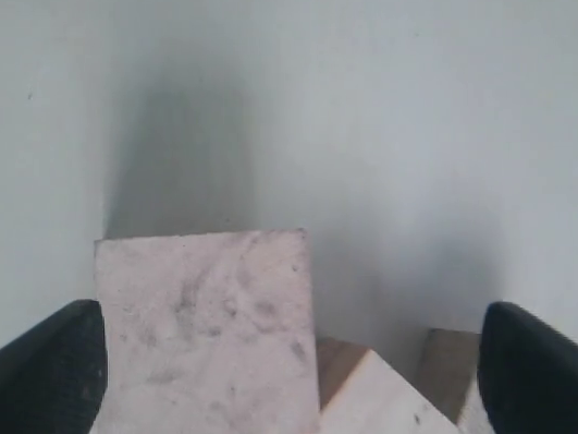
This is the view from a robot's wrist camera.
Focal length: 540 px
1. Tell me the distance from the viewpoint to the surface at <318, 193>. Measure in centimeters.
approximately 29.7 cm
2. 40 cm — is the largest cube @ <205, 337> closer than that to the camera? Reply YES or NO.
YES
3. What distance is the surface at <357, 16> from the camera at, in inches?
approximately 12.3 in
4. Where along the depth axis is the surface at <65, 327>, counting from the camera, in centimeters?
approximately 10.2 cm
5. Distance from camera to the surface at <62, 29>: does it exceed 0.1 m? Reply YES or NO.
YES
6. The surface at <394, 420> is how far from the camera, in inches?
approximately 9.0 in
